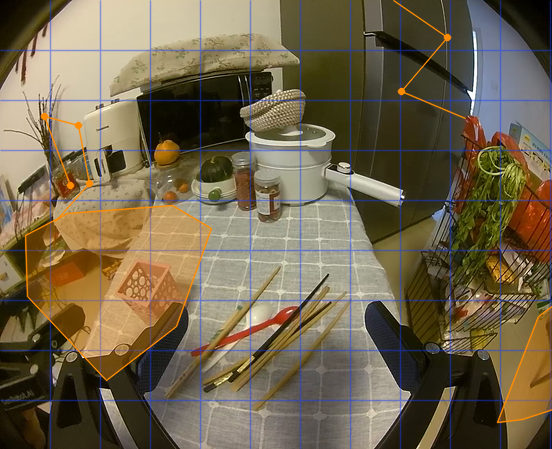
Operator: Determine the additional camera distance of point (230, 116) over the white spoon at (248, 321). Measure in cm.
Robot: 27.4 centimeters
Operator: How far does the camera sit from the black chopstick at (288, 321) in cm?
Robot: 31.8 centimeters
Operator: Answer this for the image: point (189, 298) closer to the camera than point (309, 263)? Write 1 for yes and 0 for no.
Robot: 1
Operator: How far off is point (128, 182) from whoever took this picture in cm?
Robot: 59.0 centimeters
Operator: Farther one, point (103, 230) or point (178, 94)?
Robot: point (103, 230)
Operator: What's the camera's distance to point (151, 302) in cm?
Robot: 24.5 centimeters
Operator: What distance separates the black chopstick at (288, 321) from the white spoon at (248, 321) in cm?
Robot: 6.4 centimeters
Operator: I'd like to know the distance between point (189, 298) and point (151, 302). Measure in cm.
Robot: 11.6 centimeters
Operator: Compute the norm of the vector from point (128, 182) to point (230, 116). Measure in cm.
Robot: 42.3 centimeters
